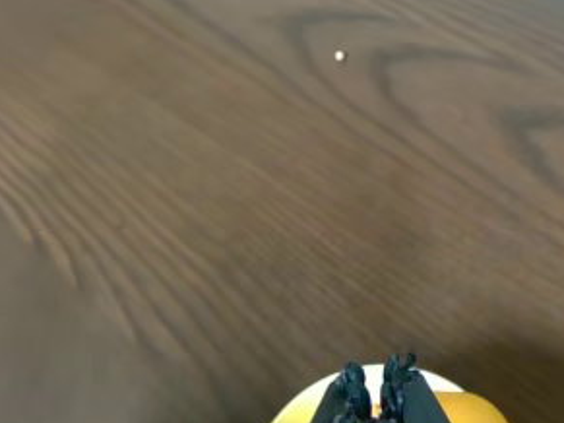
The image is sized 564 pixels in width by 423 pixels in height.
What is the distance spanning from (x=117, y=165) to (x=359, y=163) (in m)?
0.197

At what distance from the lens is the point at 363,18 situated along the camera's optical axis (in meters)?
0.465

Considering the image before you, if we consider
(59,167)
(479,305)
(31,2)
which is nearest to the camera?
(479,305)

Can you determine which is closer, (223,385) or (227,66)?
(223,385)

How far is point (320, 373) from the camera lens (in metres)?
0.364

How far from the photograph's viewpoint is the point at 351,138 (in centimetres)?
42.4

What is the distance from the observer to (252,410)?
0.371 metres

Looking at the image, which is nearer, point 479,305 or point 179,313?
point 479,305

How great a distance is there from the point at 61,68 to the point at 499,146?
0.395 m

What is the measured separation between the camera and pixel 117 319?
0.438m

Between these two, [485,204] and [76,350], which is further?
[76,350]

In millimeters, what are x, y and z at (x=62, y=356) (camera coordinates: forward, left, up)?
(444, 145, -97)

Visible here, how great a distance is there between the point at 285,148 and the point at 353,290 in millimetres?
119

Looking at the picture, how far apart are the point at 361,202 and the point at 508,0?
6.98 inches

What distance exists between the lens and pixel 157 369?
0.409 m

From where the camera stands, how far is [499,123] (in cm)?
38.4

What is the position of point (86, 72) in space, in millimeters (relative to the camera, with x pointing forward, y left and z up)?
(564, 166, 120)

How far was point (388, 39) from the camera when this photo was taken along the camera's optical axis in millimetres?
447

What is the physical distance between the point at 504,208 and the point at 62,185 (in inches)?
13.35

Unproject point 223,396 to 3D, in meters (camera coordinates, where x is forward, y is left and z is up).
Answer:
(0.382, 0.033, -0.110)

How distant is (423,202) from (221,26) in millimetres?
243

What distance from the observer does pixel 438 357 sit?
0.339 metres

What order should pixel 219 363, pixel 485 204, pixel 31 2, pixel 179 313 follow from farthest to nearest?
pixel 31 2, pixel 179 313, pixel 219 363, pixel 485 204
